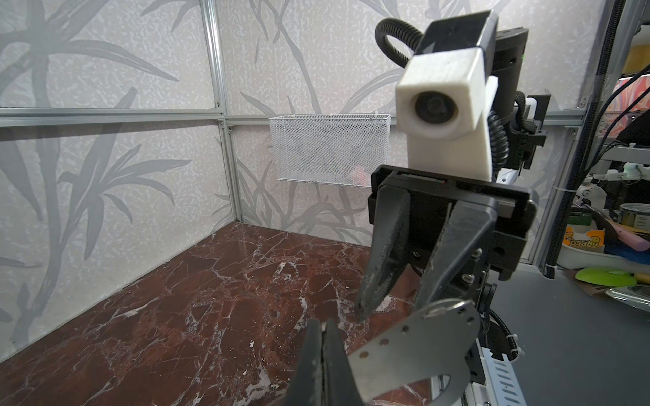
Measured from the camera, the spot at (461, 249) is 12.0 cm away.
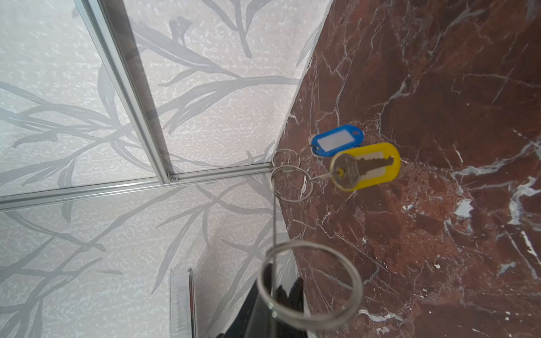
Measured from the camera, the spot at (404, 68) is 27.5 cm away.
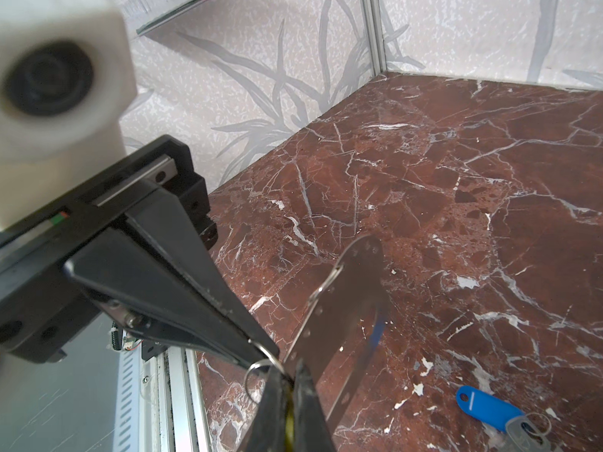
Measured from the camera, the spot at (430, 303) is 30.6 cm away.
